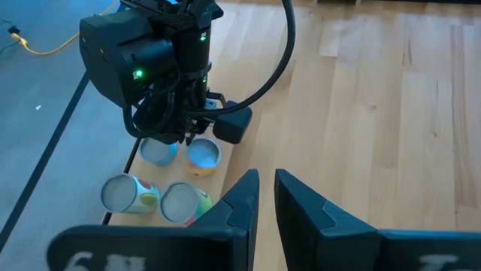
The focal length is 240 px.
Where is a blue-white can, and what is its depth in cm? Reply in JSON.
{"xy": [158, 153], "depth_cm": 47.5}
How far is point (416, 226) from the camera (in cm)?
42.6
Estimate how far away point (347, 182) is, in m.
0.470
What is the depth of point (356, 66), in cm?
55.8
